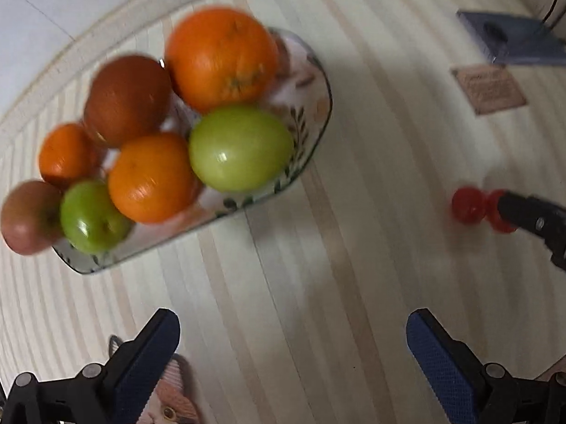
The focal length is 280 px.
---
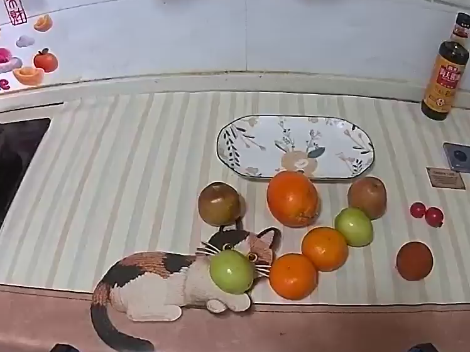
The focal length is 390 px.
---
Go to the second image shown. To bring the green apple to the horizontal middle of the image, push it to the left.
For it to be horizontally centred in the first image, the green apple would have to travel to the right.
